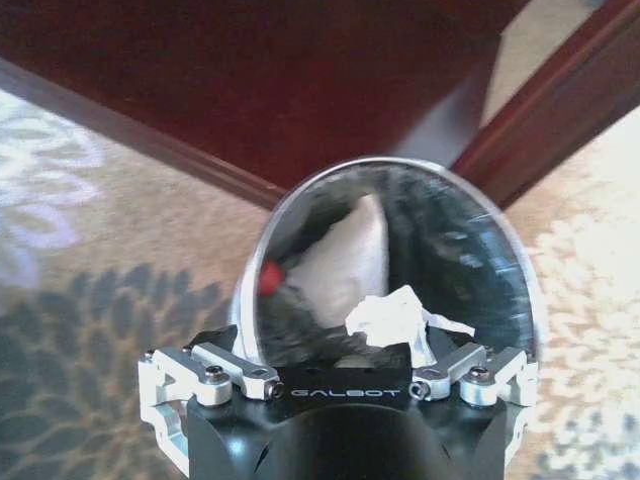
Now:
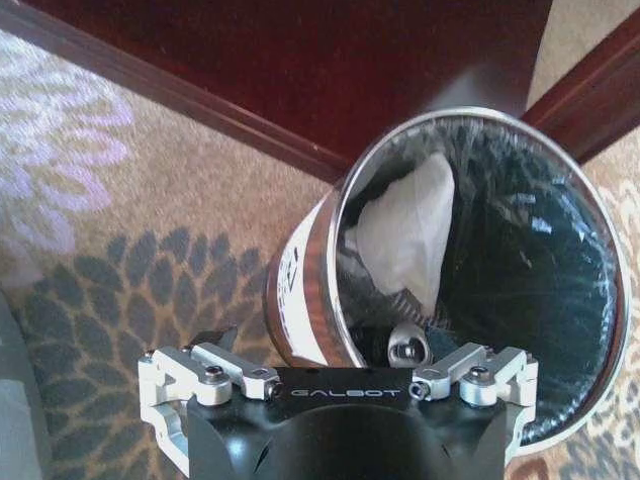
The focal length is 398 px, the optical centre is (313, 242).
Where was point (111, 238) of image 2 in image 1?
[75, 275]
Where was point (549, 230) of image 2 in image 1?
[474, 266]
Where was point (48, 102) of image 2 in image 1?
[22, 146]
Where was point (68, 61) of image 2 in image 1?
[43, 108]
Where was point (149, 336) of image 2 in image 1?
[108, 369]
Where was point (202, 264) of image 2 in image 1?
[163, 299]
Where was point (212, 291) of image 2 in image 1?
[173, 325]
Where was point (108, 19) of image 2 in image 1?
[79, 72]
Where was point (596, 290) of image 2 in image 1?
[512, 323]
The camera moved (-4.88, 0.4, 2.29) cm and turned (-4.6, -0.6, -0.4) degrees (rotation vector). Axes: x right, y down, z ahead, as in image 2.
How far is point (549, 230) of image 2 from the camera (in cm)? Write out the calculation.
Same point in image 1: (474, 266)
Lens distortion: small
Corrected for the turn = (474, 266) rotated by (4.6, 0.6, 0.4) degrees = (479, 235)
Shift in x = 479 − 549 = -70 px
Pixels from centre = 479 − 313 = 166 px
Depth = (focal length × move right − pixels from centre × move ahead) / shift = (398 × (-4.88) − 166 × 2.29) / (-70) = (-1942.24 − 380.14) / (-70) = -2322.38 / (-70) = 33.2 cm
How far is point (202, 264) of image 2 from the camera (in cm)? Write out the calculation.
Same point in image 1: (163, 299)
Lens distortion: small
Corrected for the turn = (163, 299) rotated by (4.6, 0.6, 0.4) degrees = (169, 266)
Shift in x = 169 − 202 = -33 px
Pixels from centre = 169 − 313 = -144 px
Depth = (focal length × move right − pixels from centre × move ahead) / shift = (398 × (-4.88) − (-144) × 2.29) / (-33) = (-1942.24 − (-329.76)) / (-33) = -1612.48 / (-33) = 48.9 cm
